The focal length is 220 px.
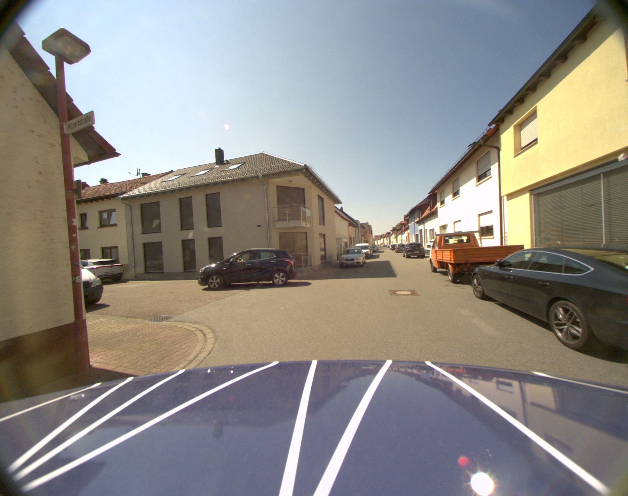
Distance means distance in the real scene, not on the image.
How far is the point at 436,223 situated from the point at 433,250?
12.6 metres

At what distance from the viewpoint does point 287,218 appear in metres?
13.4

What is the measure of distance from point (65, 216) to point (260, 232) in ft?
34.4

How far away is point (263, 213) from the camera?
43.3 feet

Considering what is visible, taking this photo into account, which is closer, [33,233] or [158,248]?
[33,233]

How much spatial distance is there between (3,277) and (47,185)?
1.24 m

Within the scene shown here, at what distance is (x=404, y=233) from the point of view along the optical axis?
5470 centimetres

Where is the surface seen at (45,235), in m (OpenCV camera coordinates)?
(-3.58, -0.20, 2.93)

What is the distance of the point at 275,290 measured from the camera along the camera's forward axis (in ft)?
29.9

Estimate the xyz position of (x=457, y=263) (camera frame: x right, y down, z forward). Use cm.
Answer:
(468, 44, 728)

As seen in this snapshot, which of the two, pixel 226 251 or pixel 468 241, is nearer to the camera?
pixel 468 241

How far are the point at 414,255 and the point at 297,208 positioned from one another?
14.1 m

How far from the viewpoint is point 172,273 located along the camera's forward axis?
604 inches

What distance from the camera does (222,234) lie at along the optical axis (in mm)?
14040

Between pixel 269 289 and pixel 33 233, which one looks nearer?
pixel 33 233

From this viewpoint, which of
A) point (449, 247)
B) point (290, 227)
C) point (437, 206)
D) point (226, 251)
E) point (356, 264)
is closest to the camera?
point (449, 247)

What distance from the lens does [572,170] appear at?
6093 millimetres

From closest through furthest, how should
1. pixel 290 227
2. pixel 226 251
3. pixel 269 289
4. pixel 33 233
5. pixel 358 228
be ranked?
pixel 33 233
pixel 269 289
pixel 290 227
pixel 226 251
pixel 358 228

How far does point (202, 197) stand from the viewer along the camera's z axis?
1439 cm

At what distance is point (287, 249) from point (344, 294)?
6.98m

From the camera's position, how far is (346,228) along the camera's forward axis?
2969 centimetres

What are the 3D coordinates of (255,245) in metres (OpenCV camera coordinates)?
(-3.64, -0.31, 13.44)

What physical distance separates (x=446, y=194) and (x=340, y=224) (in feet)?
45.5
